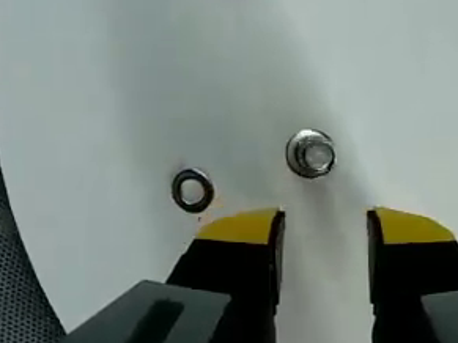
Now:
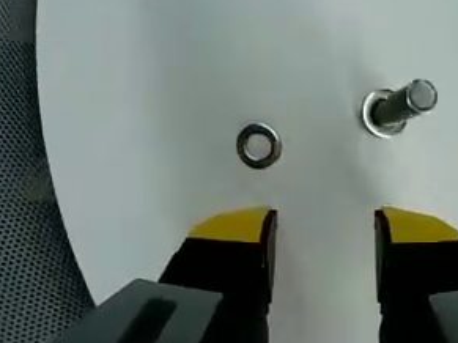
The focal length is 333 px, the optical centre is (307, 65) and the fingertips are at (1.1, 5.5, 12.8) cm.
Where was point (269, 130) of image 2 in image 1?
[200, 174]
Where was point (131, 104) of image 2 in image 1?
[77, 149]
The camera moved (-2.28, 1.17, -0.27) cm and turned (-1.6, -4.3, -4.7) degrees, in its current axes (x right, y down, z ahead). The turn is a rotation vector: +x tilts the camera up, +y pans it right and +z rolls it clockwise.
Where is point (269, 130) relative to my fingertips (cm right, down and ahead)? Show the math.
Same point in image 1: (200, 174)
Lens distortion: too large to triangulate
Depth by eye ≈ 14.2 cm
Right of the camera = (x - centre x) × depth / focal length = (269 - 307) × 14.2 / 333 = -1.6 cm
Down from the camera = (y - centre y) × depth / focal length = (130 - 65) × 14.2 / 333 = 2.8 cm
Offset = (right, down, depth) - fingertips = (-1.6, 2.8, 14.2) - (1.1, 5.5, 12.8) = (-2.7, -2.7, 1.4) cm
Between the fingers? no
